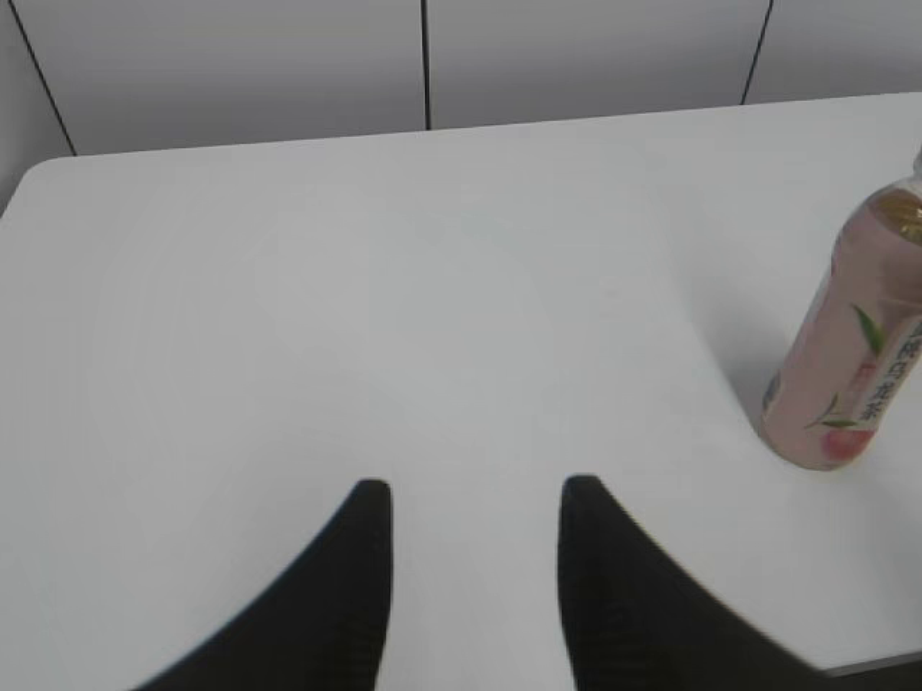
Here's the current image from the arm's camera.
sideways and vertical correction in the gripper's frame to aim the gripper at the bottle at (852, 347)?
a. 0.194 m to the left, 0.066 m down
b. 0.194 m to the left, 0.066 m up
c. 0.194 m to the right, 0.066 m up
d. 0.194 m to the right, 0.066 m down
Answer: d. 0.194 m to the right, 0.066 m down
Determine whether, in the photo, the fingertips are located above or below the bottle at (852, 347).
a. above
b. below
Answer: b. below
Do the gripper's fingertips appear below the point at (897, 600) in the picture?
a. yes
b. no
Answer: b. no
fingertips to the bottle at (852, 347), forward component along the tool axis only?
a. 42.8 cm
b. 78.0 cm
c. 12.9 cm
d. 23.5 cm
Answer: d. 23.5 cm
